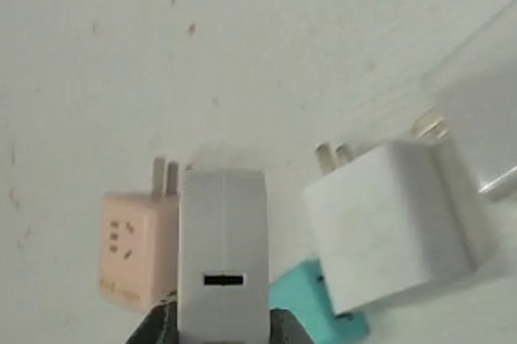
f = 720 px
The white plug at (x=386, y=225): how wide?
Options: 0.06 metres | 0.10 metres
0.06 metres

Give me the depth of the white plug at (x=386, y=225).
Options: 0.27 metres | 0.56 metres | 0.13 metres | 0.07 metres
0.27 metres

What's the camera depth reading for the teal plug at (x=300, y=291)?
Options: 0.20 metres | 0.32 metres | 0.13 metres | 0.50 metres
0.32 metres

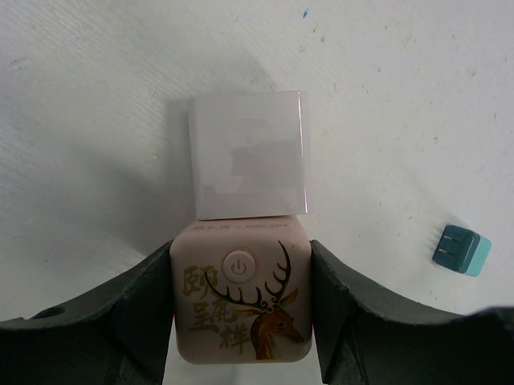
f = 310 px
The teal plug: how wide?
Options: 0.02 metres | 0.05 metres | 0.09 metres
0.05 metres

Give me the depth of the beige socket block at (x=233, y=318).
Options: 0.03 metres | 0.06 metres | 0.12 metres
0.12 metres

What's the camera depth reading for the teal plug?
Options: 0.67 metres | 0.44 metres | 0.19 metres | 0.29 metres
0.29 metres

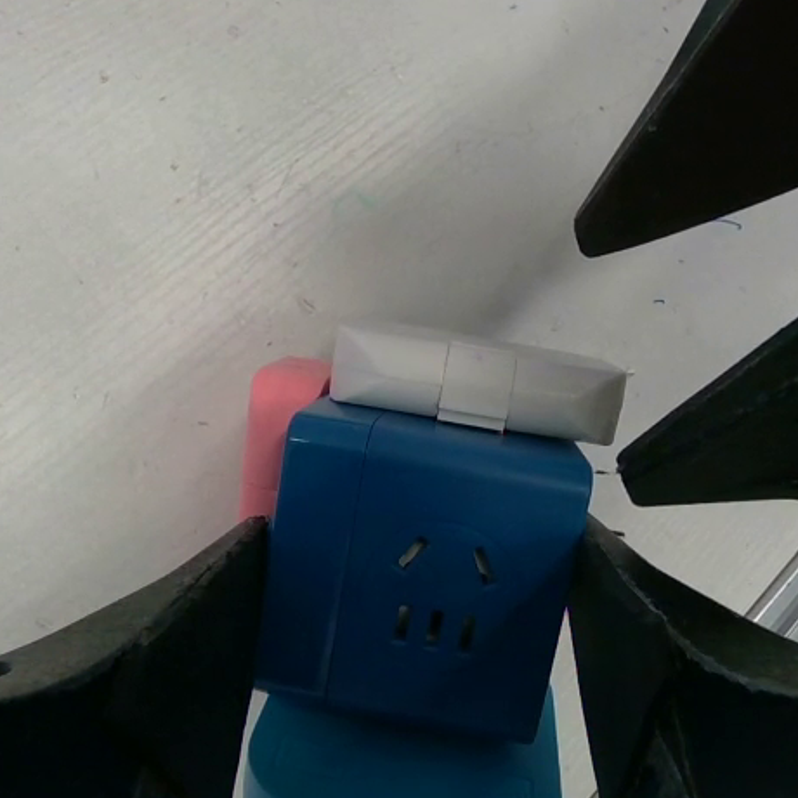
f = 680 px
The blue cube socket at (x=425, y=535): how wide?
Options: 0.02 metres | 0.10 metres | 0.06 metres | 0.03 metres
0.06 metres

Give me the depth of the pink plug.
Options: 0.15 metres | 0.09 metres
0.15 metres

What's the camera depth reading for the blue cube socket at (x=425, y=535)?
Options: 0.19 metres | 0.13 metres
0.13 metres

